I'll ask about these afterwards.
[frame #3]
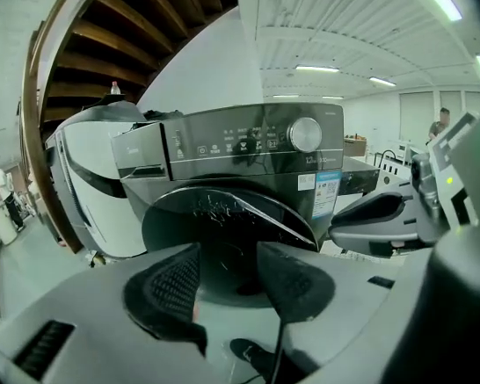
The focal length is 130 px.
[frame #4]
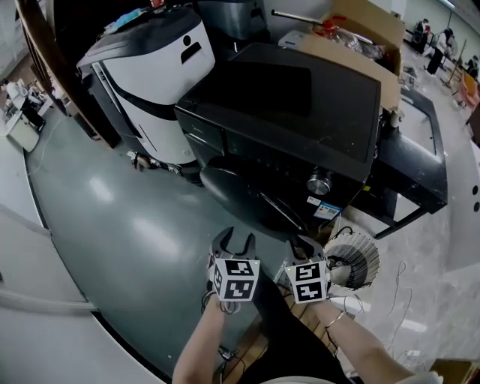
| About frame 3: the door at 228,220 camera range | 26.0 cm |
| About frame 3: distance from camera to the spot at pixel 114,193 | 48.9 cm |
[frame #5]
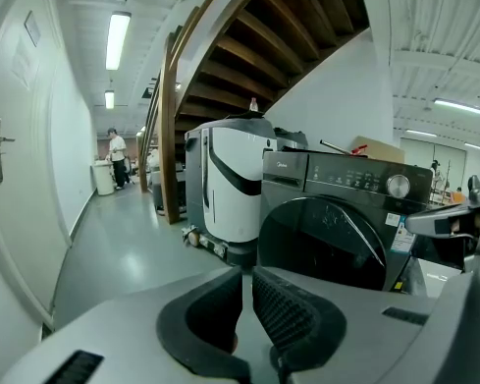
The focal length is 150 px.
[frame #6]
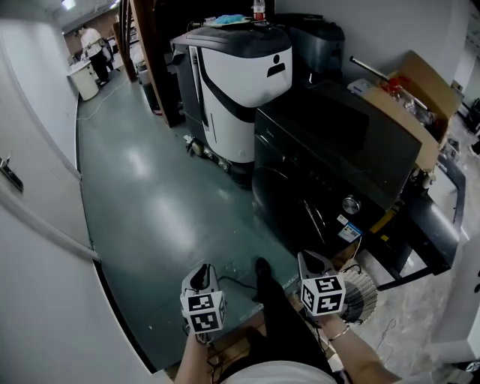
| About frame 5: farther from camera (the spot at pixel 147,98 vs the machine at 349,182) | The spot at pixel 147,98 |
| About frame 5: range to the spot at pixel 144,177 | 336.7 cm |
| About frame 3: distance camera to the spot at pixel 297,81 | 309.3 cm |
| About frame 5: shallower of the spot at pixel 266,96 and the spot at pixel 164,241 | The spot at pixel 164,241 |
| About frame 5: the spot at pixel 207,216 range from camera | 112.6 cm |
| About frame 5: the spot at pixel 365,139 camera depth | 135.9 cm |
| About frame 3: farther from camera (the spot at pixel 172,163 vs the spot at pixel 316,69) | The spot at pixel 316,69 |
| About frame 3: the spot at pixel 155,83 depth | 127.5 cm |
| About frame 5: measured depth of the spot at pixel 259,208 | 102.4 cm |
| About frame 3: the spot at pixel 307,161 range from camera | 26.5 cm |
